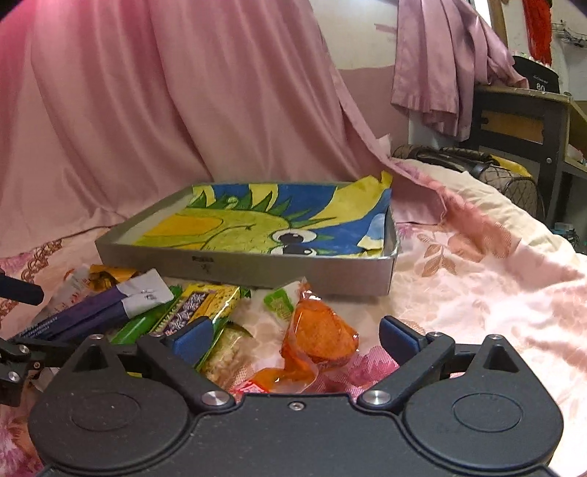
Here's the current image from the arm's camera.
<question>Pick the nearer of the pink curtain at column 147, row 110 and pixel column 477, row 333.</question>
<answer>Pixel column 477, row 333</answer>
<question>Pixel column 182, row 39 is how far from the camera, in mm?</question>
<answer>333 millimeters</answer>
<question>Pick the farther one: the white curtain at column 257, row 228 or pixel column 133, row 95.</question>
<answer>No white curtain in this image</answer>
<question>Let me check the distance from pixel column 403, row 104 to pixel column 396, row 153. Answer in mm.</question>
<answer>150 millimeters</answer>
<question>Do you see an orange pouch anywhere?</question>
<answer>Yes</answer>
